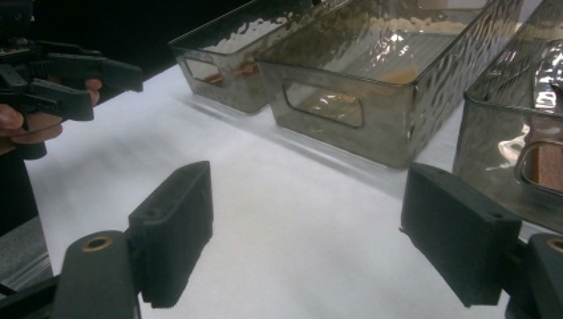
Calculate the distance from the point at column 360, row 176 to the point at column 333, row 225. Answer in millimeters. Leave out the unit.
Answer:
52
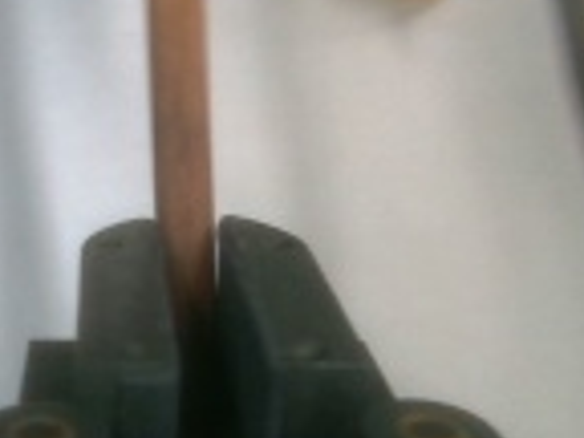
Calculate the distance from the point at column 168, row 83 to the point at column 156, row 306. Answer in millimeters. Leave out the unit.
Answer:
22
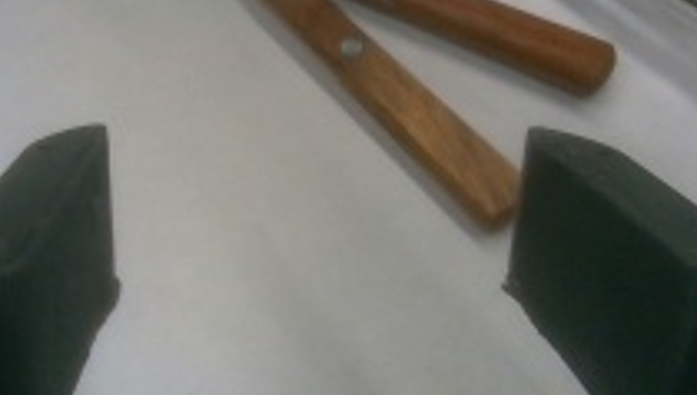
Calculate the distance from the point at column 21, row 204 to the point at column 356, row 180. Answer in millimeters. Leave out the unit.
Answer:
123
